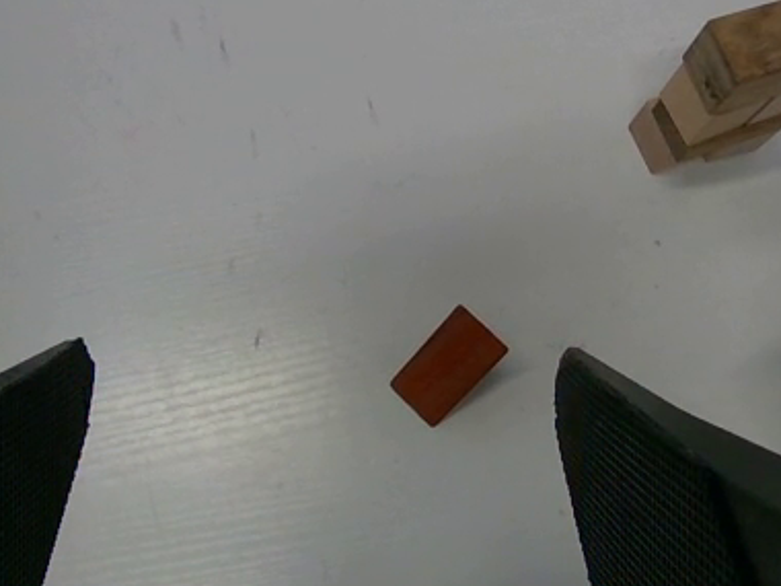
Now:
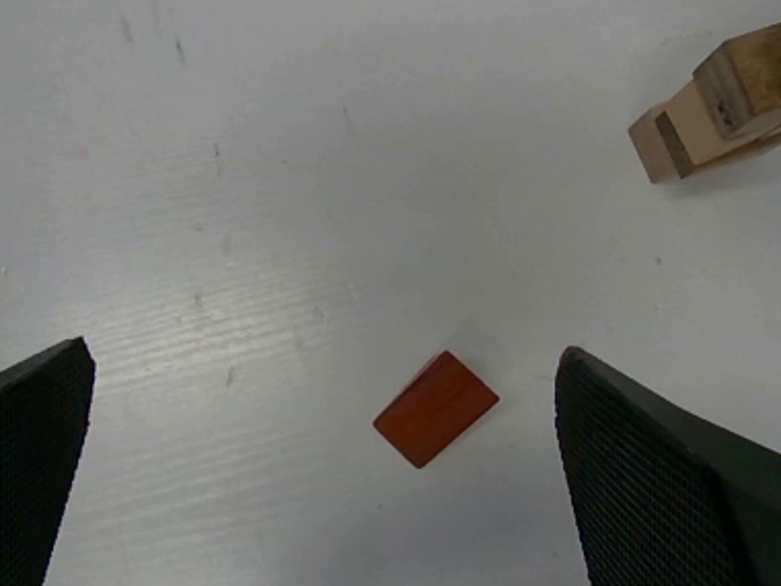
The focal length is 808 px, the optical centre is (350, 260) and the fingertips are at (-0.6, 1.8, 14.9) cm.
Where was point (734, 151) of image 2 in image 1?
[724, 134]
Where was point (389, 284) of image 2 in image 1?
[407, 253]
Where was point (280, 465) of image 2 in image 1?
[299, 433]
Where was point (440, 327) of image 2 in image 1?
[454, 295]
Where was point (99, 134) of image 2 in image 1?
[148, 120]
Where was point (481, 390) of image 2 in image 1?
[491, 342]
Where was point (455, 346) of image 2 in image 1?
[467, 302]
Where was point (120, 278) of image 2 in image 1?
[161, 247]
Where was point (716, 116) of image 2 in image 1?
[703, 92]
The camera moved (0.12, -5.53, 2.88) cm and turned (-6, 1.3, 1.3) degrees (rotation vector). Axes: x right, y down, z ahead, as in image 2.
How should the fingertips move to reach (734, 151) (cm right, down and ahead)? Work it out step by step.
Same point in image 1: (724, 134)
Lens distortion: small
Without the rotation = (724, 134) rotated by (6, -1.3, -1.3) degrees = (706, 39)
Disparity in y = 39 - 151 = -112 px
Pixels from centre = 39 - 260 = -221 px
Depth = (focal length × move down - pixels from centre × move ahead) / disparity = (808 × (-5.53) - (-221) × 2.88) / (-112) = (-4468.24 - (-636.48)) / (-112) = -3831.76 / (-112) = 34.2 cm
Right of the camera ≈ 16.4 cm
Down from the camera ≈ -4.7 cm
Offset = (right, down, depth) - fingertips = (16.4, -4.7, 34.2) - (-0.6, 1.8, 14.9) = (17.0, -6.5, 19.3) cm
If I closed now, would that point be between the fingertips? no
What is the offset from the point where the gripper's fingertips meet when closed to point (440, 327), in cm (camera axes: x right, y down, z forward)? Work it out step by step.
Same point in image 1: (454, 295)
Lens distortion: small
Without the rotation = (454, 295) rotated by (6, -1.3, -1.3) degrees = (435, 208)
Disparity in y = 208 - 327 = -119 px
Pixels from centre = 208 - 260 = -52 px
Depth = (focal length × move down - pixels from centre × move ahead) / disparity = (808 × (-5.53) - (-52) × 2.88) / (-119) = (-4468.24 - (-149.76)) / (-119) = -4318.48 / (-119) = 36.3 cm
Right of the camera = (x - centre x) × depth / focal length = (440 - 350) × 36.3 / 808 = 4.0 cm
Down from the camera = (y - centre y) × depth / focal length = (327 - 260) × 36.3 / 808 = 3.0 cm
Offset = (right, down, depth) - fingertips = (4.0, 3.0, 36.3) - (-0.6, 1.8, 14.9) = (4.6, 1.2, 21.4) cm
If I closed now, would that point be between the fingertips? no
